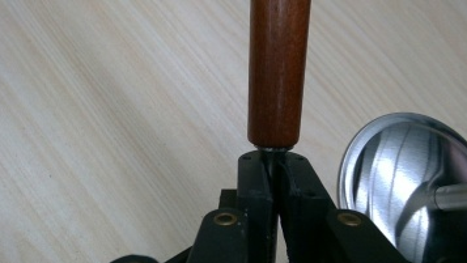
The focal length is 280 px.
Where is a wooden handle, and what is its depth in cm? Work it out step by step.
Position in the image: (279, 16)
Opposite edges: (250, 73), (304, 74)
Apparent span = sqrt((304 - 250)^2 + (74 - 73)^2) = 54 px
True span ≈ 1.6 cm
Distance from the camera = focal length * true span / apparent span = 280 * 1.6 / 54 = 8.3 cm
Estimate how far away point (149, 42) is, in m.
0.209
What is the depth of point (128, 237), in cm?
17.6
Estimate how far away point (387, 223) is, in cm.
21.3
